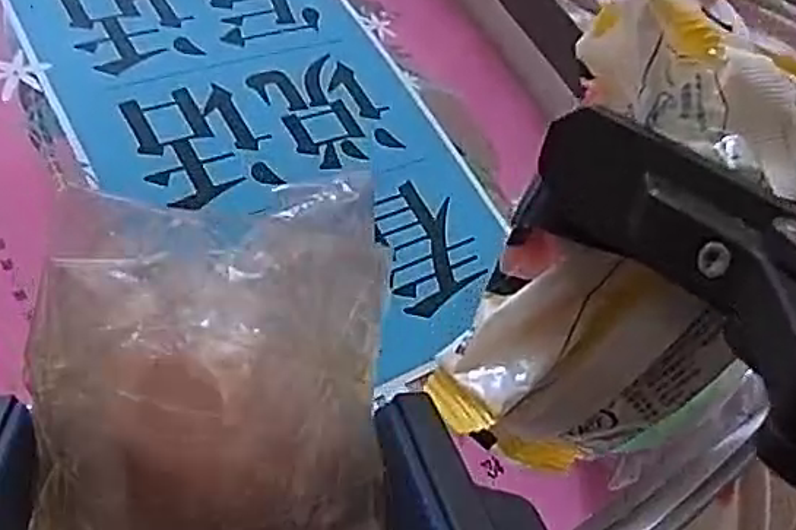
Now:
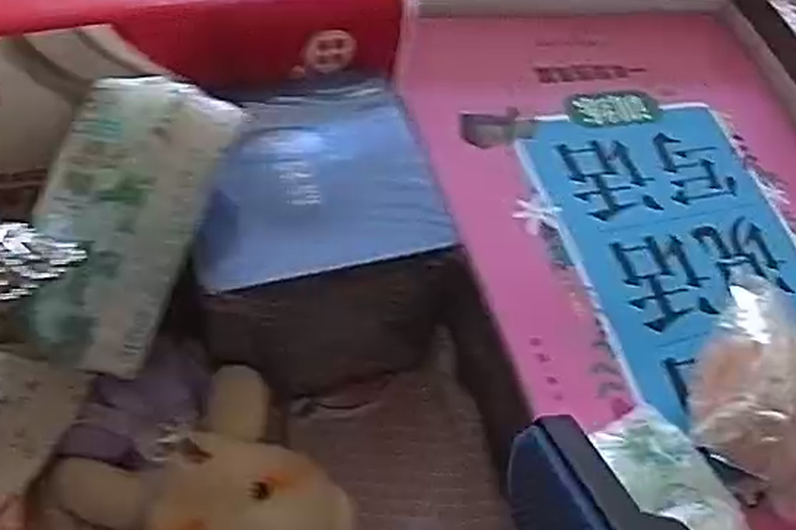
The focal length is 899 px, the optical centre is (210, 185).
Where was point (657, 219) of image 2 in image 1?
[195, 67]
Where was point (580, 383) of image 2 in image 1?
hidden
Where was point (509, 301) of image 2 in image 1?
out of view
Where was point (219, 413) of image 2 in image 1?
out of view
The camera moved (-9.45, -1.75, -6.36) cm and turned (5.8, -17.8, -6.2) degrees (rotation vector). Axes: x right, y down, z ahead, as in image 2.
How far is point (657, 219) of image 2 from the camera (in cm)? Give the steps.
Match in image 1: (195, 67)
Lens distortion: too large to triangulate
Depth ~ 32.1 cm
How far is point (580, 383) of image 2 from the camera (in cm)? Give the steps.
Match in image 1: hidden, so can't triangulate
Depth ~ 27.5 cm
